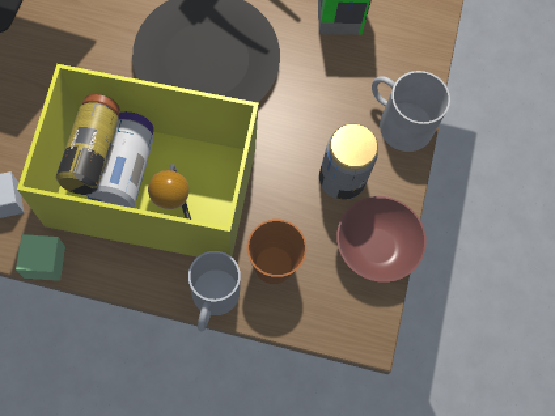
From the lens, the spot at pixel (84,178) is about 1.13 m away.
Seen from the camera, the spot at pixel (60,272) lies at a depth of 1.23 m.
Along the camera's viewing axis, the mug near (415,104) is 1.36 m out.
